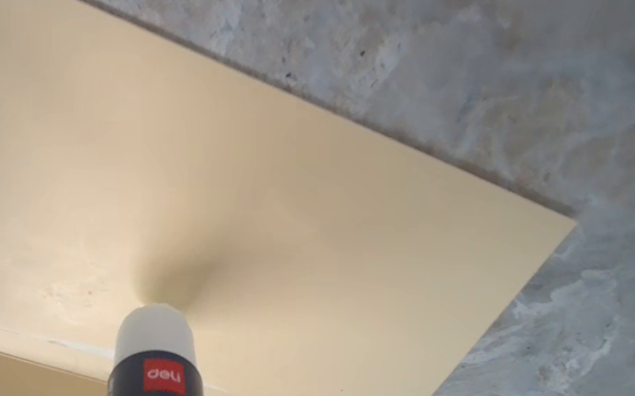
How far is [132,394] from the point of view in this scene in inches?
3.74

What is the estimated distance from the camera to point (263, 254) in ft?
0.502

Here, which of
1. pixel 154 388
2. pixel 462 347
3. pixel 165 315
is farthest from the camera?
pixel 462 347

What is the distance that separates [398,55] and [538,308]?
0.104 meters

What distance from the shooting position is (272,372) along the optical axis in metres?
0.171

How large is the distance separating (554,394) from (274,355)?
11.6 centimetres

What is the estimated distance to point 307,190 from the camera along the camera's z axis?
151 millimetres

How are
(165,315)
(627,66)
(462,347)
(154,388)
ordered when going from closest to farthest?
(154,388), (165,315), (627,66), (462,347)

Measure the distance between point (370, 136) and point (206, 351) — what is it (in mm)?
84

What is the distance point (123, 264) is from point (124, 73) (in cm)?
5.4

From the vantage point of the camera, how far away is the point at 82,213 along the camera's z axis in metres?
0.129

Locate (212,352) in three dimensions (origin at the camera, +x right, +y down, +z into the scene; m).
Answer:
(-0.037, 0.052, 0.160)

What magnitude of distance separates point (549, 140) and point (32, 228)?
156mm

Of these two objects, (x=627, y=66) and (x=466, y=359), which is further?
(x=466, y=359)

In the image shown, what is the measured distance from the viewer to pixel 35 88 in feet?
0.376

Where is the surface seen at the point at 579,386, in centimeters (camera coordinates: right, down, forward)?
(9.7, 7.2, 21.7)

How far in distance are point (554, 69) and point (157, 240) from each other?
0.119 metres

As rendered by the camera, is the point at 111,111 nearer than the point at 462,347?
Yes

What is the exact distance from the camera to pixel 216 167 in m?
0.139

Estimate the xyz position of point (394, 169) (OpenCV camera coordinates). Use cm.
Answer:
(2.0, -0.6, 15.7)

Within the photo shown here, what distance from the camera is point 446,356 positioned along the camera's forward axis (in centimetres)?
19.1

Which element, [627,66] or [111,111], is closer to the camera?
[111,111]

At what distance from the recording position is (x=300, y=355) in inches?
6.76
